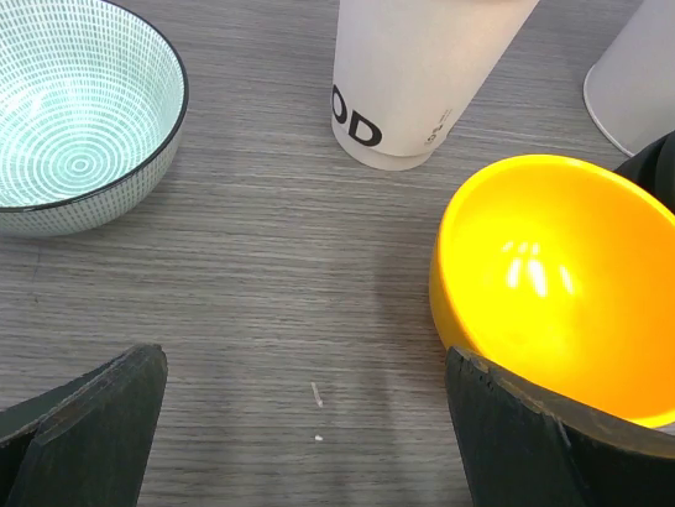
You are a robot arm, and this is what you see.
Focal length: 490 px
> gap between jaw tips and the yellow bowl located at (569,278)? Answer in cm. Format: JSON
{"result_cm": 13.7}
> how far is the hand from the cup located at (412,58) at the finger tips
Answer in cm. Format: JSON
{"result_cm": 13.5}
